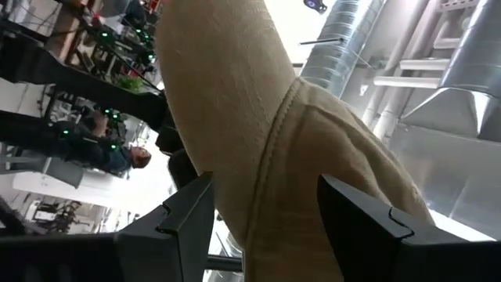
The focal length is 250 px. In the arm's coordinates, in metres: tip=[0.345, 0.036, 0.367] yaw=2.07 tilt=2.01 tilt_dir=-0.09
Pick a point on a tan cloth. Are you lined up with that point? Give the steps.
Tan cloth: at (258, 134)
Going straight down, the gripper lands at: (275, 187)
Error right in the picture ≈ -0.001 m
Error up in the picture ≈ -0.025 m (measured in the arm's xy plane; from this camera angle, the point appears above the landing spot)
Picture right, in the arm's axes = (cos(yaw), sin(yaw)) = (cos(2.07), sin(2.07)) = (-0.479, 0.878)
Picture up, in the arm's axes = (-sin(yaw), cos(yaw)) = (-0.878, -0.479)
Move = error right × picture right + error up × picture up = -0.001 × (-0.479, 0.878) + (-0.025) × (-0.878, -0.479) = (0.022, 0.011) m
Goal = tip + move = (0.345, 0.036) + (0.022, 0.011) = (0.367, 0.047) m
Distance to move = √(0.022² + 0.011²) = 0.025 m
Lined up (within 0.02 m)? 0.025 ≥ 0.02, so no
